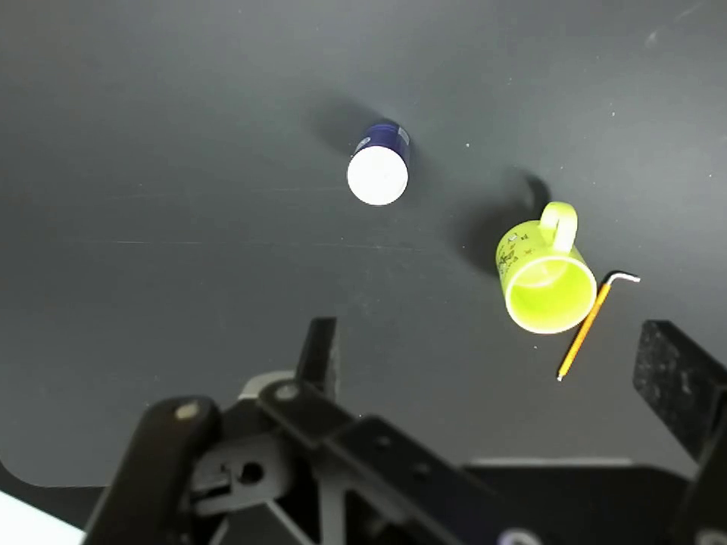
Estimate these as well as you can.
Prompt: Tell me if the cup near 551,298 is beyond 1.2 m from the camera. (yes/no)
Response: no

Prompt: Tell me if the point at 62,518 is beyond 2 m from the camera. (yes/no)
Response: no

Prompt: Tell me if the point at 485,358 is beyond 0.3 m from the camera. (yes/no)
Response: yes

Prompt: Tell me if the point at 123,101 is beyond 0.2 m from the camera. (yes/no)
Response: yes

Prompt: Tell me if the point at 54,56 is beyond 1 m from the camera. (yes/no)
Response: no

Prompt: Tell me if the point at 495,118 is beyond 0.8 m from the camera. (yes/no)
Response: no

